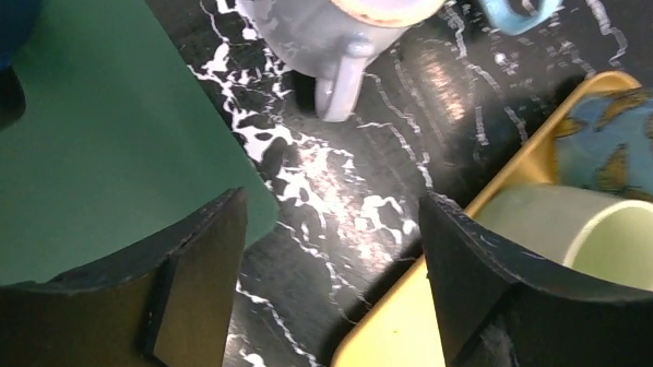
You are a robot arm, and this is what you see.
**Question:** Check whether the end effector's approach axis comes within 3cm of the handle near column 337, row 93.
**Answer:** yep

**Question:** Find the left/right offset of the mug near column 617, row 240 relative to the tips of the gripper.
**Answer:** right 16.7cm

